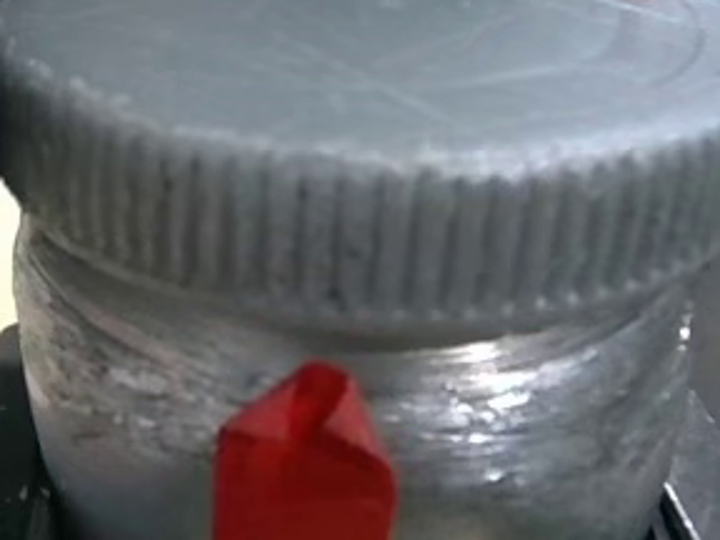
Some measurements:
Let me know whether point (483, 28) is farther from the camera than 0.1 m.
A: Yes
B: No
B
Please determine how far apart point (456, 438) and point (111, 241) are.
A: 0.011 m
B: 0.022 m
B
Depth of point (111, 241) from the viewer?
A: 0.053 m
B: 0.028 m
A
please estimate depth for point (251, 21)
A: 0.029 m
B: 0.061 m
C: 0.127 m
B
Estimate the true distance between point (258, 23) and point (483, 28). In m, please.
0.014 m
